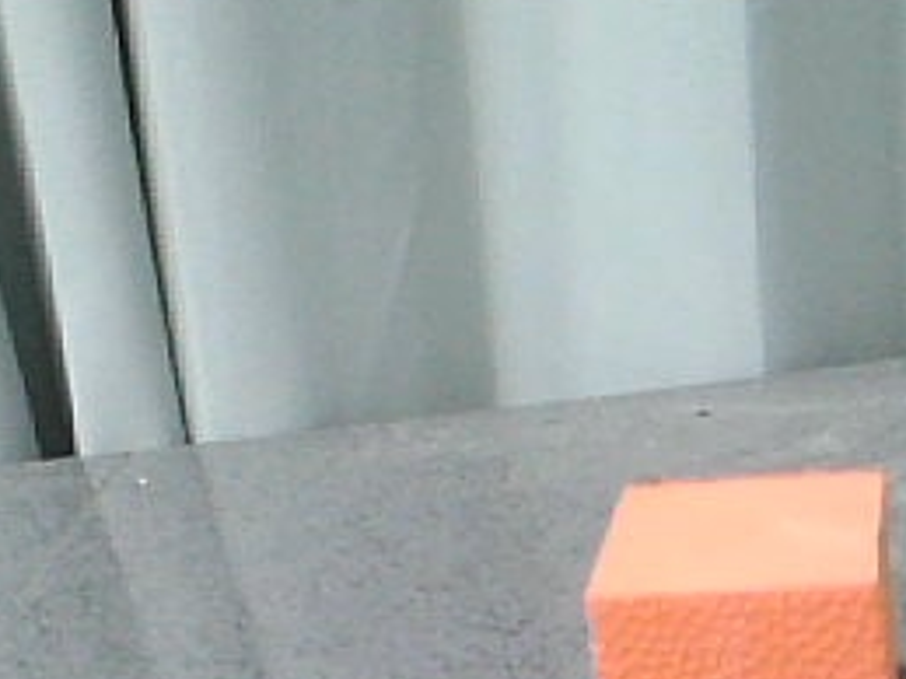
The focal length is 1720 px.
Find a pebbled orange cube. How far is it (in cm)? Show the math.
Pixel: (739, 593)
Opposite edges: (600, 673), (893, 656)
Span in pixels = sqrt((893 - 600)**2 + (673 - 656)**2) = 293 px
True span ~ 5.9 cm
Depth = focal length * true span / span in pixels = 1720 * 5.9 / 293 = 34.6 cm
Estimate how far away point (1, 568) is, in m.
0.578
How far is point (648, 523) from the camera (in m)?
0.374
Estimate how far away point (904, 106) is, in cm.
64.9
